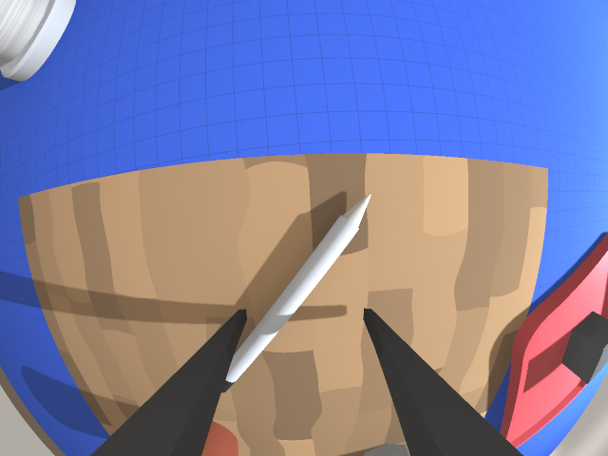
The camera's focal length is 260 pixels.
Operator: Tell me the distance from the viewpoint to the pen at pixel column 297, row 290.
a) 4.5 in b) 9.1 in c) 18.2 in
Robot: a
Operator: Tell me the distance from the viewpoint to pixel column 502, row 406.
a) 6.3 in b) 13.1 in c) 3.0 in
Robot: a
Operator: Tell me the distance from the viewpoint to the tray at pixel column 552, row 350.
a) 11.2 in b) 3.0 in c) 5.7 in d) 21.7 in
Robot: c
